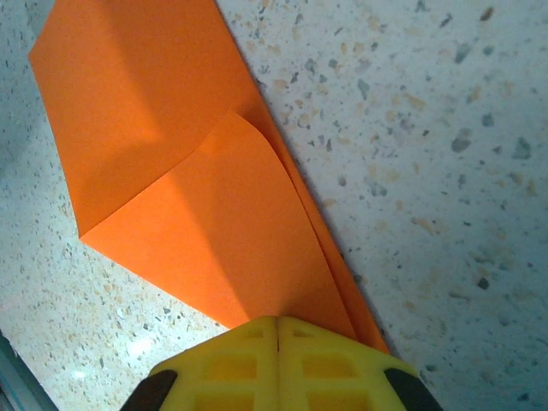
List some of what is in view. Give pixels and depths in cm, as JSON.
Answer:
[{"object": "paper", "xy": [197, 197], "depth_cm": 10.2}]

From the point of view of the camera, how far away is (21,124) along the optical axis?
189 millimetres

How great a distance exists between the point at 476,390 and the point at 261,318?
0.162 feet

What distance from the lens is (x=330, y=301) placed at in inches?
3.20

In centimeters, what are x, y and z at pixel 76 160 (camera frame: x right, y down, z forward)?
(-8.8, -2.1, 14.7)

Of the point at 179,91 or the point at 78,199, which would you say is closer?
the point at 179,91

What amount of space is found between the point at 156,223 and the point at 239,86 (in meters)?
0.054

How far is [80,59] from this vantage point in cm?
13.8

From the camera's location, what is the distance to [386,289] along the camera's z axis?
0.076m

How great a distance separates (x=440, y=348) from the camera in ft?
0.230

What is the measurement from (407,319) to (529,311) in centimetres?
2.2

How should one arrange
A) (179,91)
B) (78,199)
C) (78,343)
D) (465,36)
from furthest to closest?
(78,343), (78,199), (179,91), (465,36)

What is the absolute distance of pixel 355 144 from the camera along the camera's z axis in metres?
0.076

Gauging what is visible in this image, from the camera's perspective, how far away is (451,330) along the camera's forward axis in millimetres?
69

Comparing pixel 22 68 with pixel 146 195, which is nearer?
pixel 146 195

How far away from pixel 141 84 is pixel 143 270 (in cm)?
6.7

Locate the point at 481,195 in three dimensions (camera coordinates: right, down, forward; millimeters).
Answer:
(39, -3, 63)

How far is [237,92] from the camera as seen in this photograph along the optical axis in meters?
0.093
